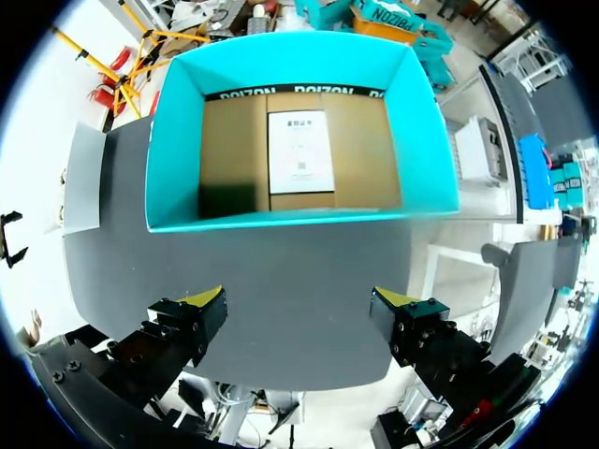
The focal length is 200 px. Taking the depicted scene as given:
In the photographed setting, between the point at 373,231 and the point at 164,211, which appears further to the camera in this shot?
the point at 373,231

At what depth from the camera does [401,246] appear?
13.88 inches

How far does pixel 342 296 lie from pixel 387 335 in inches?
11.07

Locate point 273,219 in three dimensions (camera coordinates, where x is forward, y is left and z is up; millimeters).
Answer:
(210, 29, 3)

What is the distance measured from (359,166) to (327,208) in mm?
102

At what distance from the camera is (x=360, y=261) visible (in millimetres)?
352

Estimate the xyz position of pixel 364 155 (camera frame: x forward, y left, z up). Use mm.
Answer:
(346, -120, 126)

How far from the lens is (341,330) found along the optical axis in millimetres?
354

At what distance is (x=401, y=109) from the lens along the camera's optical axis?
28.5cm

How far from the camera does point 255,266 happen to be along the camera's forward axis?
35.0 centimetres

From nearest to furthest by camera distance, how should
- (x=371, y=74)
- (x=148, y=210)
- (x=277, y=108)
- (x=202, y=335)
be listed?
(x=202, y=335), (x=148, y=210), (x=371, y=74), (x=277, y=108)

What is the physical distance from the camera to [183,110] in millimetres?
259

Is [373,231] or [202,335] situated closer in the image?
[202,335]

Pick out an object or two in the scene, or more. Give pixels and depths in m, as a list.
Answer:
- white sheet [299, 152]: 0.346 m

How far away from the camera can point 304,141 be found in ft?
1.133

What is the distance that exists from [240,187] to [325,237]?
0.178m

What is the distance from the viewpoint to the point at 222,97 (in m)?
0.331

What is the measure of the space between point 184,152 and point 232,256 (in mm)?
210
